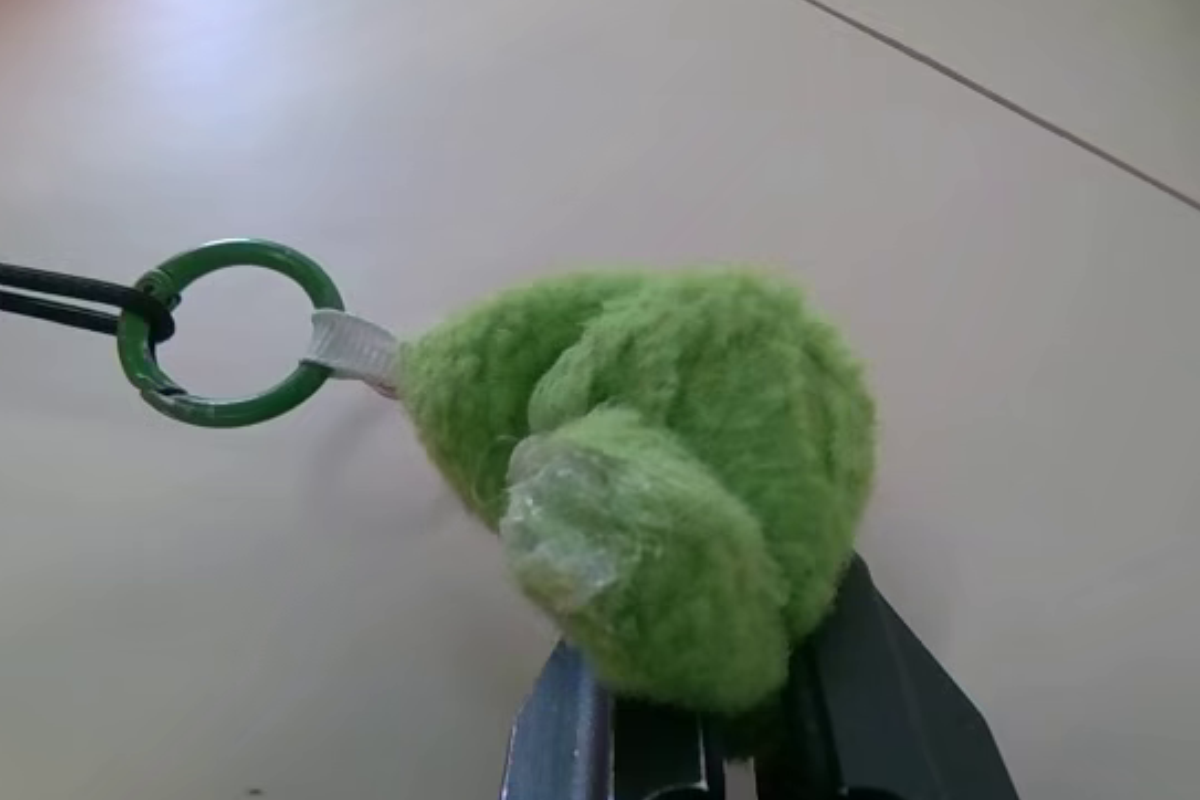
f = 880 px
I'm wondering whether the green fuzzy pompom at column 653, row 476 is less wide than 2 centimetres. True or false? false
